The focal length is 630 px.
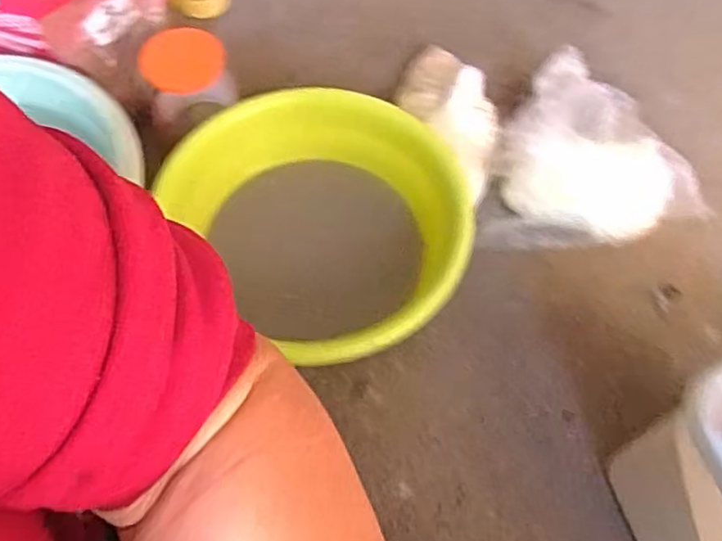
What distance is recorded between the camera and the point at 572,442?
2.271 ft

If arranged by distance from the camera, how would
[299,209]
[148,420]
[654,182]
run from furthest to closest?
[299,209]
[654,182]
[148,420]

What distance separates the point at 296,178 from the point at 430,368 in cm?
29.8

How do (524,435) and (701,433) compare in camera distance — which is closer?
(701,433)

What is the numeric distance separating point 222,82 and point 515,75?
1.448 feet

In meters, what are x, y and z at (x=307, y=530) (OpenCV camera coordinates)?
(-0.016, 0.078, 0.191)

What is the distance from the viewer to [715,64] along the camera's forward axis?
3.010 ft

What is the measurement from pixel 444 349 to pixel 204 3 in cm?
67.3

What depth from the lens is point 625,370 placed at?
0.728 m

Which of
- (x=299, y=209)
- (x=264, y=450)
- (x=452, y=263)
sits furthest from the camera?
(x=299, y=209)

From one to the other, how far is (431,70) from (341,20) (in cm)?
26.6

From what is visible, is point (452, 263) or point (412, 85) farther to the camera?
point (412, 85)

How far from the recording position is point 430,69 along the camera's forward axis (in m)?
0.865

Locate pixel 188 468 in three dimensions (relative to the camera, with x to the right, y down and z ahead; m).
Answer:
(-0.055, 0.063, 0.202)

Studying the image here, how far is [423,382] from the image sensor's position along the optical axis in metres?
0.709

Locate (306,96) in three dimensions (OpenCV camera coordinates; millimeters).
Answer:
(-66, -210, 765)

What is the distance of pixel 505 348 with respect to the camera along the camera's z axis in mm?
743

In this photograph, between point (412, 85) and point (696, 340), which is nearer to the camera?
point (696, 340)

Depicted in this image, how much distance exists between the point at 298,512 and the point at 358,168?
646 mm

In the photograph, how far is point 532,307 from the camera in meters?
0.760

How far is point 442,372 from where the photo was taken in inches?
28.31

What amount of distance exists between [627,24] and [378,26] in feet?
1.271

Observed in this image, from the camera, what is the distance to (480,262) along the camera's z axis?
773mm
